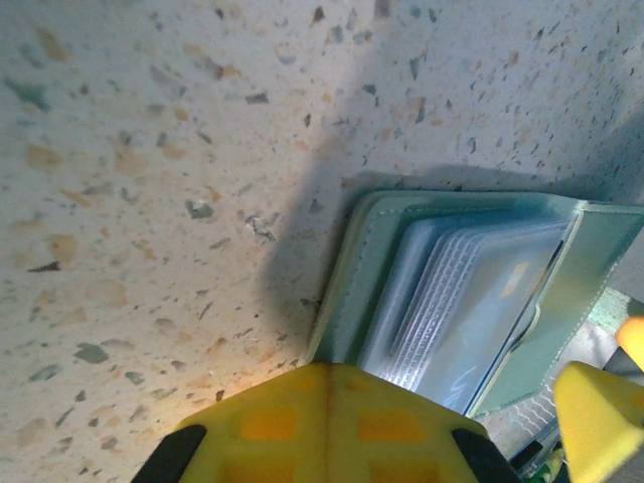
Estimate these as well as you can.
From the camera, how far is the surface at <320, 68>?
5.7cm.

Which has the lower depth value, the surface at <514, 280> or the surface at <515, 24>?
The surface at <515, 24>.

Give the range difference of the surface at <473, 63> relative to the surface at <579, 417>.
-5.7cm.

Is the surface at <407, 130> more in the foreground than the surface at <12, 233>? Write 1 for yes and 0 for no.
0

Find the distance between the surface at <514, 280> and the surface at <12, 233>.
10.6cm.

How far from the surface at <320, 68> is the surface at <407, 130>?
2.4cm.

